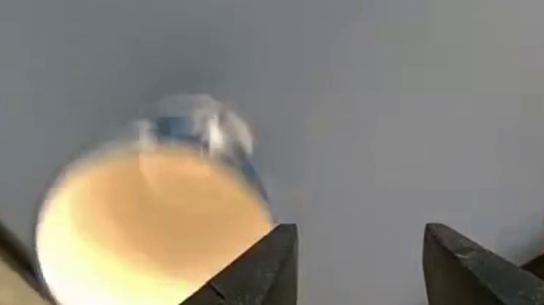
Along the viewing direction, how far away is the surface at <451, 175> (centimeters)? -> It's 29.5 centimeters away.
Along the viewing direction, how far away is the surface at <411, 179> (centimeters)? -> It's 29.7 centimeters away.
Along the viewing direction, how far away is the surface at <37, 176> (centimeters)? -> It's 30.3 centimeters away.
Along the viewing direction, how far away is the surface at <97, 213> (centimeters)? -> It's 19.3 centimeters away.
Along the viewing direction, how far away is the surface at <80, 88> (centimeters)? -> It's 28.3 centimeters away.
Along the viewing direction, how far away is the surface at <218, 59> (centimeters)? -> It's 27.5 centimeters away.
